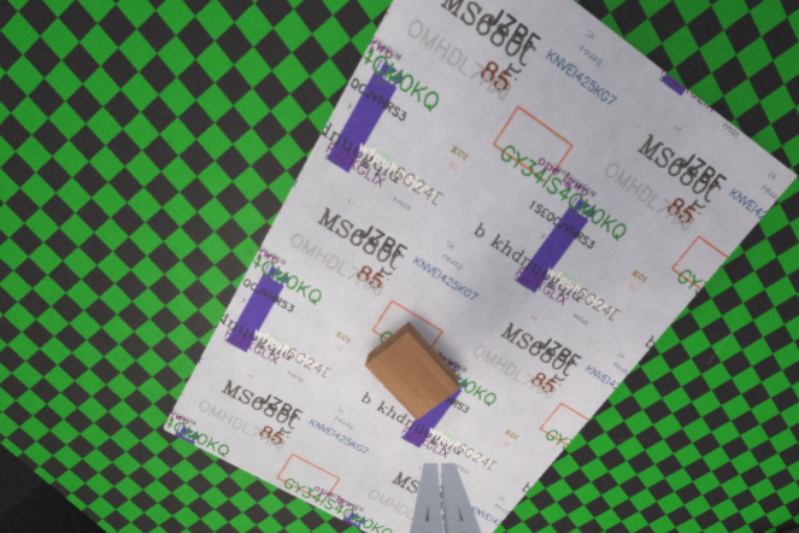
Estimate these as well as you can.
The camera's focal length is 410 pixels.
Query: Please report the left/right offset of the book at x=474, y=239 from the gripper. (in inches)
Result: right 0.6 inches
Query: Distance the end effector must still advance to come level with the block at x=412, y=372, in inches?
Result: ~1.6 inches
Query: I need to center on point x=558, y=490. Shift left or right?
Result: right
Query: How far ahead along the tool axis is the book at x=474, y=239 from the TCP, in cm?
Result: ~5.2 centimeters
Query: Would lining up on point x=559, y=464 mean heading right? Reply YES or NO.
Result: YES
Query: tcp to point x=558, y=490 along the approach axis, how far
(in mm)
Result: ~60 millimeters
